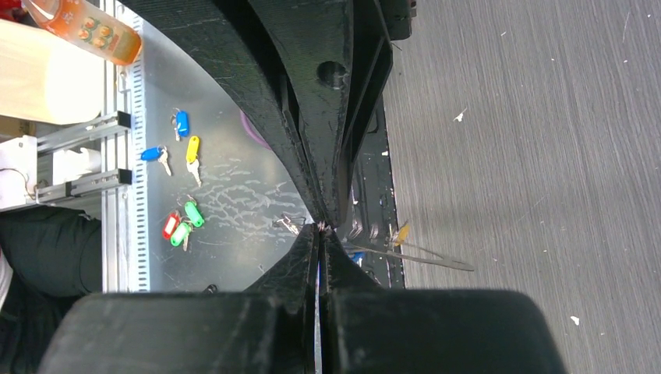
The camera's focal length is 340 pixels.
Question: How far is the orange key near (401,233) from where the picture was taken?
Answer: 18.3 inches.

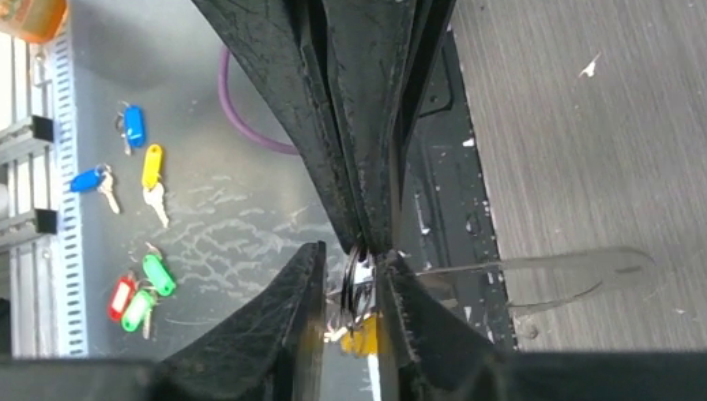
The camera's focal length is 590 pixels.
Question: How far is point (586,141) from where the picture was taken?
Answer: 17.7 inches.

